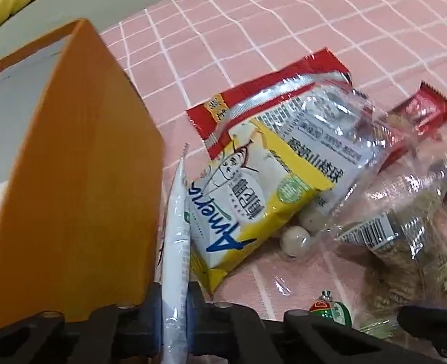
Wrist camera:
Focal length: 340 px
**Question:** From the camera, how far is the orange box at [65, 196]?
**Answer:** 12.4 cm from the camera.

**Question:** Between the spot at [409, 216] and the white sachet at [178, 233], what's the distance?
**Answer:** It's about 10.2 cm.

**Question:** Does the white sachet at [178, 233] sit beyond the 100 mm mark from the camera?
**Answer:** Yes

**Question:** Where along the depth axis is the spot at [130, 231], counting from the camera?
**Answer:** About 17.2 cm.

